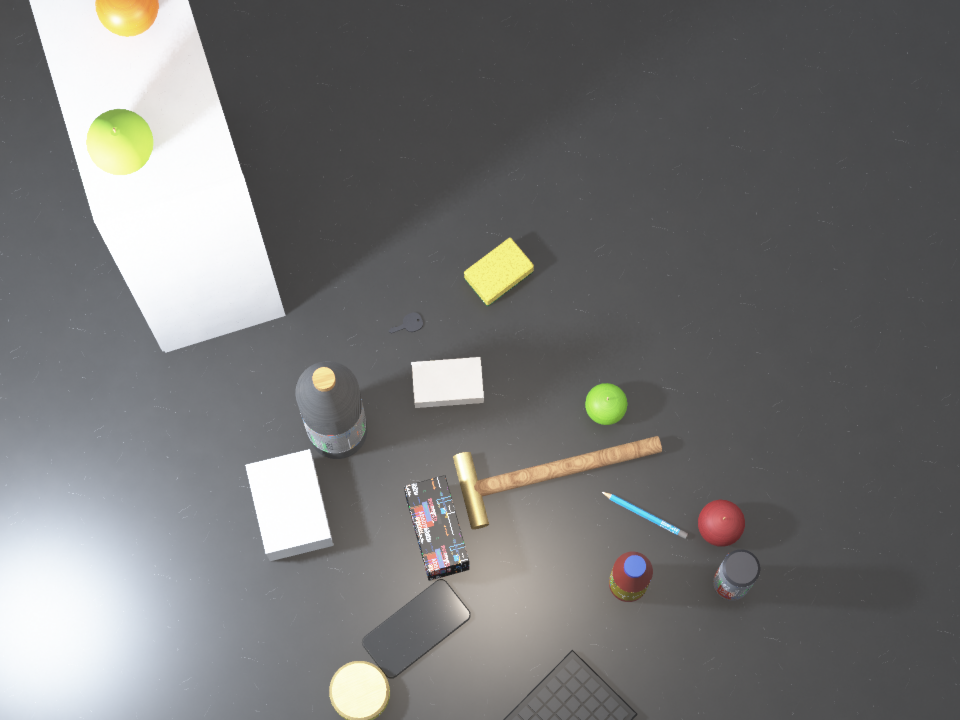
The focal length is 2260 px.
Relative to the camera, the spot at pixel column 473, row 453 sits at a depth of 10.9 feet.
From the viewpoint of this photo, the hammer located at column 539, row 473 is 10.8 feet away.
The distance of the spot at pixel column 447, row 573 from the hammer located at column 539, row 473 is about 0.6 feet.
